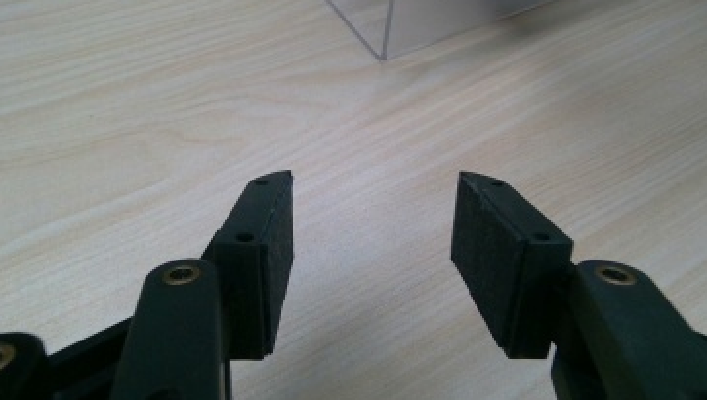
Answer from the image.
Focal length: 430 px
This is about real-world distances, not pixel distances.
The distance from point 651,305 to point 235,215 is 7.4 cm.
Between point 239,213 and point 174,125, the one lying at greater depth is point 174,125.
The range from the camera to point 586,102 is 19.7 cm.
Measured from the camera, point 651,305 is 6.5 cm away.
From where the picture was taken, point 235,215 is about 8.6 cm away.
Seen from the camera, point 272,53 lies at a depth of 20.0 cm.
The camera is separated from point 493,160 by 17.5 cm.
